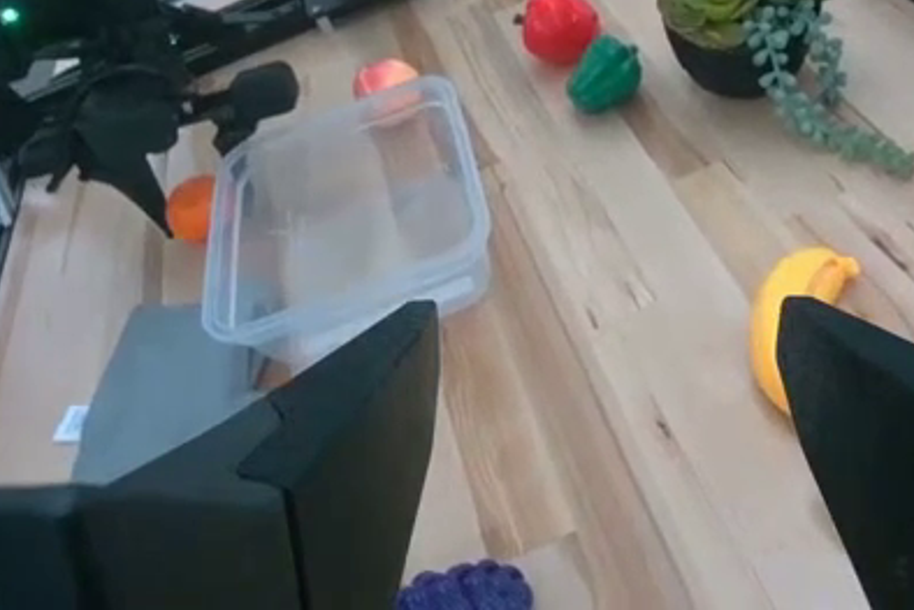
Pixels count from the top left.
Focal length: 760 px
If the gripper swept sideways toward the banana, which of its sides, left or right, would the gripper reach last, as seen from the camera?

Right

From the camera's perspective, if the gripper moves sideways to knock the banana aside, is the gripper side closest to the banana its left or right?

Right

